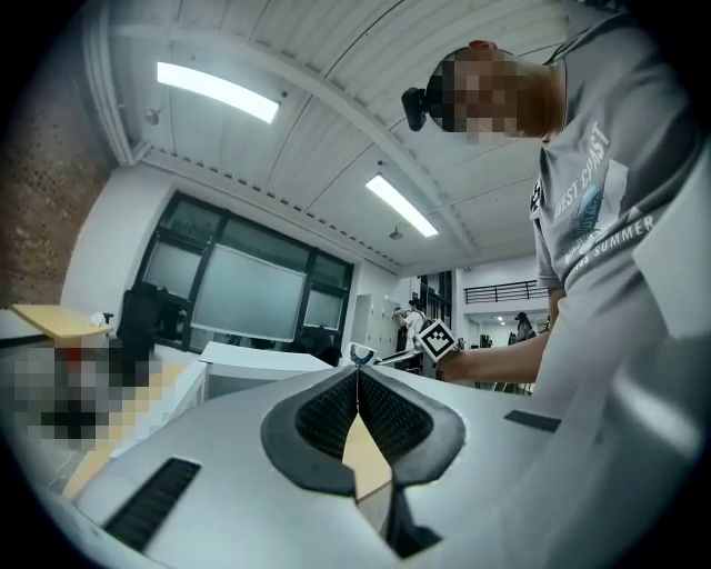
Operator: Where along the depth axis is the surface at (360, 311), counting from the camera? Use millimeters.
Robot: 3142 millimeters
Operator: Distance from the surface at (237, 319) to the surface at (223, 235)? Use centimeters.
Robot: 141.9 centimeters
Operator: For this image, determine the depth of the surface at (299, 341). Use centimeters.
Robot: 130.1 centimeters
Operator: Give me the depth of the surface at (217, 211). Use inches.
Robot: 87.1 inches
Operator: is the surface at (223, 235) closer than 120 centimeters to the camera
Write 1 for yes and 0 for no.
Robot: 0
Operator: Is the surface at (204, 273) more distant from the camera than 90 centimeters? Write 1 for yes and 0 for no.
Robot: 1
